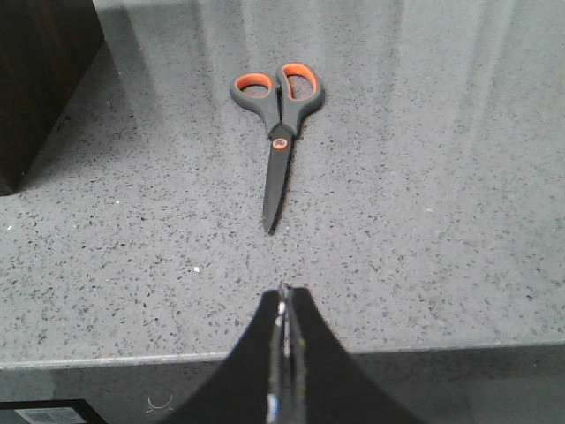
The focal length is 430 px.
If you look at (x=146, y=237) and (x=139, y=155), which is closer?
(x=146, y=237)

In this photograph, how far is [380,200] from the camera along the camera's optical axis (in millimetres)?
278

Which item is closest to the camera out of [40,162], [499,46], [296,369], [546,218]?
[296,369]

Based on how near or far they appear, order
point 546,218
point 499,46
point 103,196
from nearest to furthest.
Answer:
point 546,218, point 103,196, point 499,46

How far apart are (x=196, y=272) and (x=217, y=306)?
0.027m

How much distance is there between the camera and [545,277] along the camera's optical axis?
0.230m

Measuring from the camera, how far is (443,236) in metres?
0.254

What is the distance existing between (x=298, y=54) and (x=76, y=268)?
292 millimetres

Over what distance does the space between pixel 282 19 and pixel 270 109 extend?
0.201 metres

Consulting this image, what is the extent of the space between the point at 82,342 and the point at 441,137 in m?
0.269

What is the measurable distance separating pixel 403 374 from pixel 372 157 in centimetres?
14.9

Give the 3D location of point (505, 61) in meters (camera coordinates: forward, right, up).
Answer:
(0.398, 0.200, 0.129)

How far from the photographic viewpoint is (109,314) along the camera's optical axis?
0.229m

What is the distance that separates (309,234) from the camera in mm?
261

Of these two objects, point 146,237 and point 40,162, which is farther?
point 40,162

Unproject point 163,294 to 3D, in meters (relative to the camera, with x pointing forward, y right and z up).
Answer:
(0.236, -0.066, -0.050)

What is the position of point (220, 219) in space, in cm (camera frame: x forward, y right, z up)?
(27.4, -4.2, -1.1)

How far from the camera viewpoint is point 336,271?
0.241 meters

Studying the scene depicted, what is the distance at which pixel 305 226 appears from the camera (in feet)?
0.873

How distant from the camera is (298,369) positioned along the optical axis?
0.079 m

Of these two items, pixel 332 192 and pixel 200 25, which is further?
pixel 200 25

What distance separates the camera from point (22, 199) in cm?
29.8

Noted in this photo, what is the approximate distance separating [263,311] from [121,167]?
252 mm
